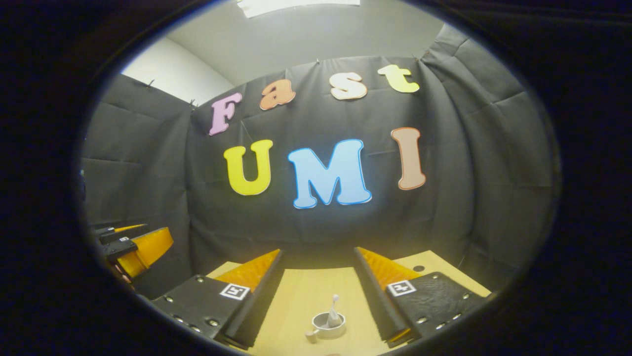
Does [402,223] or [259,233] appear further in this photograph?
[259,233]

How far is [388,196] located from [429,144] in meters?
0.373

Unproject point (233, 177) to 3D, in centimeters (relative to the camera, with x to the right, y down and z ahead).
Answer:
(-43.7, -2.9, 75.7)

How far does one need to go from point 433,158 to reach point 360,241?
1.887ft

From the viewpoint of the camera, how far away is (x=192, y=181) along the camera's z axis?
78.3 centimetres

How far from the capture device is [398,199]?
640 mm

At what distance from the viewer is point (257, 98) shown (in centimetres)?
75.9

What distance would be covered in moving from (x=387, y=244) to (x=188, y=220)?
3.817ft

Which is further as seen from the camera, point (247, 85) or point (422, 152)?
point (247, 85)

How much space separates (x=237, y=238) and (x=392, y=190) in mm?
828

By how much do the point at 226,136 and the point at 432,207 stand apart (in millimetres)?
1184

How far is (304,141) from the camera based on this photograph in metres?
0.709

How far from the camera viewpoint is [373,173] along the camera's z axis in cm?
65.7

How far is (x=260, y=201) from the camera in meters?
0.731

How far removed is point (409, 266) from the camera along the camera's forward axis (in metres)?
0.537

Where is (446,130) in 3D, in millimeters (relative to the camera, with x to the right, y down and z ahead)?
(664, -297, 568)

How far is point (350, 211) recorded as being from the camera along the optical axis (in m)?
0.667

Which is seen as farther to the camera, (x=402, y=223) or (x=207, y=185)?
(x=207, y=185)

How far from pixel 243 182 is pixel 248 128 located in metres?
0.333

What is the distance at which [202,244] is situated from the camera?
0.760 metres

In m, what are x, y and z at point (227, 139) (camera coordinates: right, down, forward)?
(-0.505, -0.273, 0.773)
